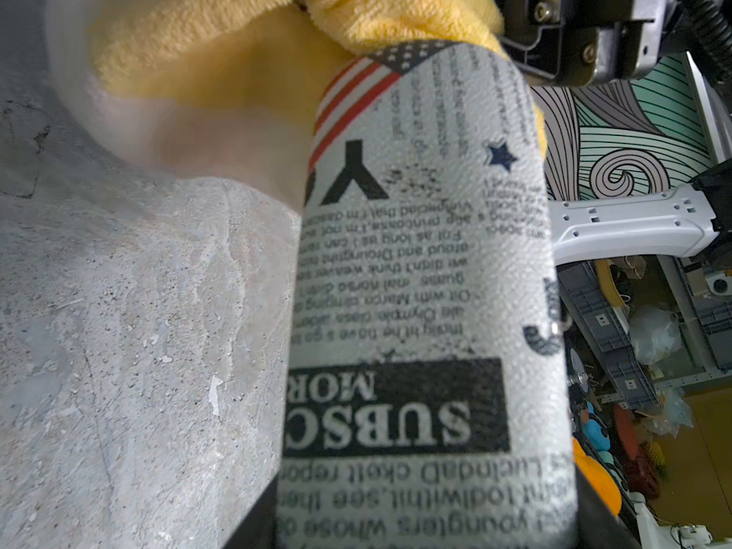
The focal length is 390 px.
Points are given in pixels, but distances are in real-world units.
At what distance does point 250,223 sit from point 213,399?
127 millimetres

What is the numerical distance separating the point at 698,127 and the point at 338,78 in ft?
2.23

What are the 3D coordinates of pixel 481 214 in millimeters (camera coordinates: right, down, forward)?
(26, -12, 82)

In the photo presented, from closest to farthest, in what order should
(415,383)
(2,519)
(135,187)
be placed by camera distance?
(415,383), (2,519), (135,187)

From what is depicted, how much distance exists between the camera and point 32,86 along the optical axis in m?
0.25

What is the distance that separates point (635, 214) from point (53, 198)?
450 mm

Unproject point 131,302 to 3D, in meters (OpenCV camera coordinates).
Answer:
(-0.131, 0.014, 0.249)

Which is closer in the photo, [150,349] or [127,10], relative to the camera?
[127,10]

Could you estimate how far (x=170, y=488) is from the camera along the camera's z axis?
23.1cm

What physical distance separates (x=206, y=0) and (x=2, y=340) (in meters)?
0.19

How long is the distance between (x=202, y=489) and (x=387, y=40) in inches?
9.50

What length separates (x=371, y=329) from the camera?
82 mm

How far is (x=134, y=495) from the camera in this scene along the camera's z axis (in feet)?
0.72

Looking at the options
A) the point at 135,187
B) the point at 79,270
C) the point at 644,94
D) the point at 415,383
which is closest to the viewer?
the point at 415,383

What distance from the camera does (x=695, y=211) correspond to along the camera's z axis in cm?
34.3

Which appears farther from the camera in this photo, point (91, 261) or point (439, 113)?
point (91, 261)

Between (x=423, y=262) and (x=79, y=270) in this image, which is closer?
(x=423, y=262)

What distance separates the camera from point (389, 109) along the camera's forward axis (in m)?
0.09

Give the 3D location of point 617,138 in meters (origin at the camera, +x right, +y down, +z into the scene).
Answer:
(0.408, -0.207, 0.566)

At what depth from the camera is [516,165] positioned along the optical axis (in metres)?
0.09

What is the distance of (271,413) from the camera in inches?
11.19

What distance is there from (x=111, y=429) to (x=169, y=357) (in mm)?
42

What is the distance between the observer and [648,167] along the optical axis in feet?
1.86
